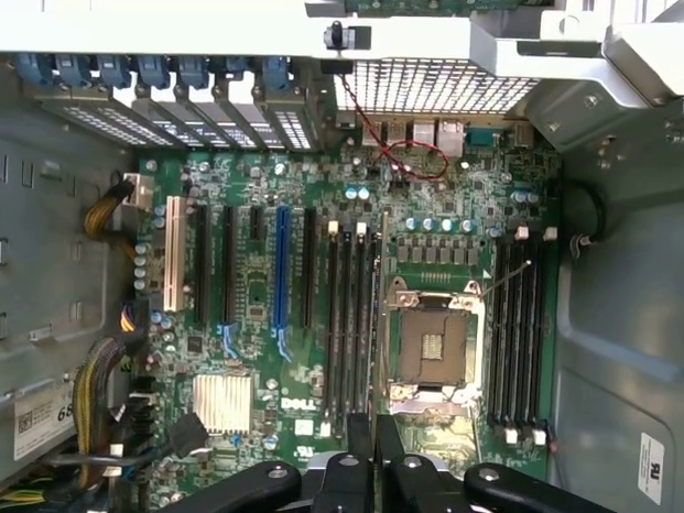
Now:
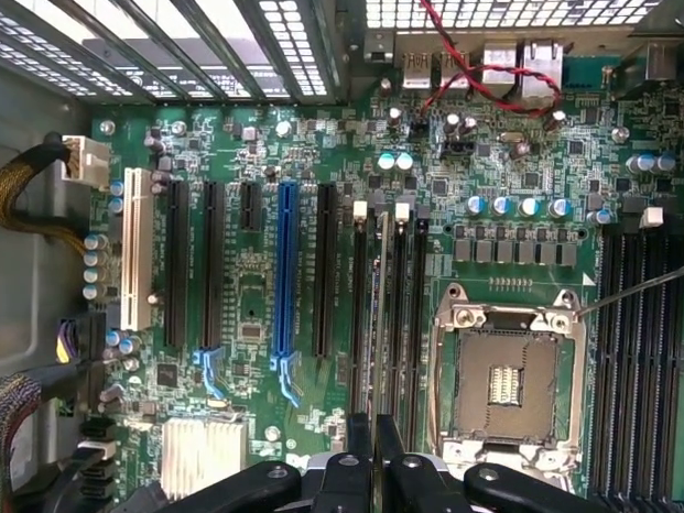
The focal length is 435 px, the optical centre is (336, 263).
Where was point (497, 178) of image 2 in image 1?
[426, 205]
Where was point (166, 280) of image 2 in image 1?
[195, 275]
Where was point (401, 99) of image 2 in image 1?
[361, 150]
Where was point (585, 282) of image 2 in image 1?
[484, 275]
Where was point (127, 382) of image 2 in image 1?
[165, 350]
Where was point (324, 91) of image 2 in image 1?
[308, 146]
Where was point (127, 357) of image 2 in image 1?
[165, 331]
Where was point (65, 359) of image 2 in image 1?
[130, 329]
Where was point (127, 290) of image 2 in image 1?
[168, 282]
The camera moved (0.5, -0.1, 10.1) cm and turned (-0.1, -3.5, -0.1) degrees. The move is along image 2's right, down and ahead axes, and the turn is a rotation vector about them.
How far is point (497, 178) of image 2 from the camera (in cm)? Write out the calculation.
Same point in image 1: (426, 205)
Lens distortion: small
Without the rotation = (426, 205) rotated by (0.1, 3.5, 0.1) degrees = (454, 204)
Shift in x = 454 − 497 = -43 px
Pixels from centre = 454 − 336 = 118 px
Depth = (focal length × move right − pixels from centre × move ahead) / shift = (435 × 0.5 − 118 × 10.1) / (-43) = (217.5 − 1191.8) / (-43) = -974.3 / (-43) = 22.7 cm
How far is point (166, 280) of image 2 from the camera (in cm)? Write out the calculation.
Same point in image 1: (195, 275)
Lens distortion: small
Without the rotation = (195, 275) rotated by (0.1, 3.5, 0.1) degrees = (224, 274)
Shift in x = 224 − 166 = 58 px
Pixels from centre = 224 − 336 = -112 px
Depth = (focal length × move right − pixels from centre × move ahead) / shift = (435 × 0.5 − (-112) × 10.1) / 58 = (217.5 − (-1131.2)) / 58 = 1348.7 / 58 = 23.3 cm
